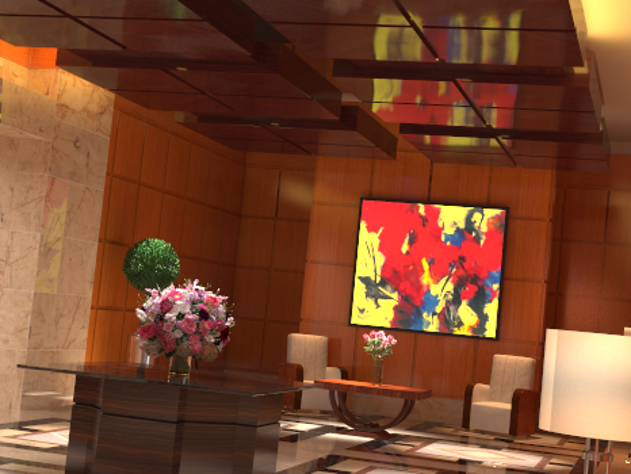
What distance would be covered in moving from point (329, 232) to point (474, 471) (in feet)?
20.1

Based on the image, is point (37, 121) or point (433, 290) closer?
point (37, 121)

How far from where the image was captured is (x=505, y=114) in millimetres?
11262

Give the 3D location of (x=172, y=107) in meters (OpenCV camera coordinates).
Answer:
(-1.52, -1.38, 12.77)

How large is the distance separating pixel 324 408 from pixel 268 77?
5.84 meters

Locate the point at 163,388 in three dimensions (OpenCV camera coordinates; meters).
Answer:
(-0.95, 0.94, 7.53)

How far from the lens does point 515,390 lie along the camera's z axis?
14453 mm

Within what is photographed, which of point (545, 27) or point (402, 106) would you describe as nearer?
point (545, 27)

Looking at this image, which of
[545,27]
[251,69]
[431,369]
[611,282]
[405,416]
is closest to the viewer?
[545,27]

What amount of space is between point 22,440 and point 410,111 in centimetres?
475

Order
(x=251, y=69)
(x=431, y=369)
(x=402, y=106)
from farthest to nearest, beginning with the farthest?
(x=431, y=369) → (x=402, y=106) → (x=251, y=69)

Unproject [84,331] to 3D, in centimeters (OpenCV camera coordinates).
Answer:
(-256, 104, 1333)

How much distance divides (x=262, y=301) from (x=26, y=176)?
22.9ft

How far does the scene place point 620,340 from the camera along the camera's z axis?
3222 millimetres

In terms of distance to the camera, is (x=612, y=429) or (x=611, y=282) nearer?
(x=612, y=429)

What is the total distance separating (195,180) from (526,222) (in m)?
4.70

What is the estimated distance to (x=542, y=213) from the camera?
51.0 ft

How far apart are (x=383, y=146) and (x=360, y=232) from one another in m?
1.87

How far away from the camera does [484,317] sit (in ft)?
51.1

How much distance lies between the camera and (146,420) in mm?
7543

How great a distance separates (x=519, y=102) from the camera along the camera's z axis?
10.6 metres

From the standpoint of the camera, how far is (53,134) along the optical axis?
40.3ft

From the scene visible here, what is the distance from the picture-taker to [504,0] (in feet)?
24.2
